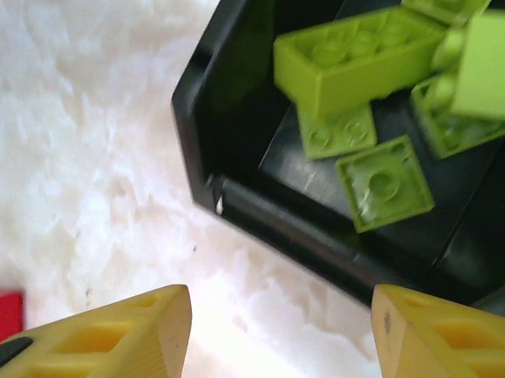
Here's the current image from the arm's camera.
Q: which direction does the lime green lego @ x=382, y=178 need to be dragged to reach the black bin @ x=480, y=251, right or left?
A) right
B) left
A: A
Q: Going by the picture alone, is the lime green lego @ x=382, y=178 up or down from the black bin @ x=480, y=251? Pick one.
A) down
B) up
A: B
